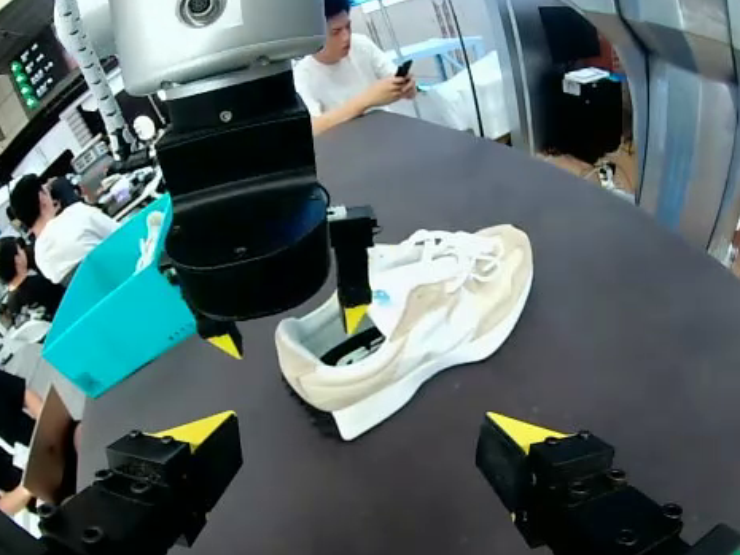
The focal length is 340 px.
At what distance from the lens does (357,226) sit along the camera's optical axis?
201mm

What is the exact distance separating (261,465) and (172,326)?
0.907 ft

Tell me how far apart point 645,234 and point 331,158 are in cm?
70.5

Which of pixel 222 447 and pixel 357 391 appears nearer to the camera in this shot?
pixel 222 447

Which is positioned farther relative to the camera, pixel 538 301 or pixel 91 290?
pixel 91 290

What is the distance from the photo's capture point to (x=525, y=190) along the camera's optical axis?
19.21 inches

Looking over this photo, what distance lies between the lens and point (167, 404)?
38.3 cm

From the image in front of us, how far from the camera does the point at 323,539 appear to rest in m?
0.222

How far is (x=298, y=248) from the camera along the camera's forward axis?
0.114 m

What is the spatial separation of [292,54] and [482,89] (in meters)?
2.077

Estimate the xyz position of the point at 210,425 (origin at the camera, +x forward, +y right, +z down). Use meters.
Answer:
(0.089, -0.049, 0.046)

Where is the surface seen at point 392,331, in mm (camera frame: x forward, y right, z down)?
(253, 17, 41)

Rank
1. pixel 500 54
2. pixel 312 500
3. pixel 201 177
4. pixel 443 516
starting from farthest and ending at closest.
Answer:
pixel 500 54, pixel 312 500, pixel 443 516, pixel 201 177

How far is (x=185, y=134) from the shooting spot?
0.117 meters

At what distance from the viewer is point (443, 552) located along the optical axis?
0.192 meters

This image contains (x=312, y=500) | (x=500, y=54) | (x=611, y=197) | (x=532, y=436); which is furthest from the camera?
(x=500, y=54)

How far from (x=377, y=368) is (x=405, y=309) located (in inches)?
1.95

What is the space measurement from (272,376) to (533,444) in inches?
13.64

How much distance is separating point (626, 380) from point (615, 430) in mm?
52

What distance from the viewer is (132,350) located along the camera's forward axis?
0.433 metres

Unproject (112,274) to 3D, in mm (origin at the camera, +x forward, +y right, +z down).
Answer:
(673, -653, -15)

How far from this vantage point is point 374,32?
13.596ft

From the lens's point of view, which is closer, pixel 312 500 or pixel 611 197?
pixel 312 500
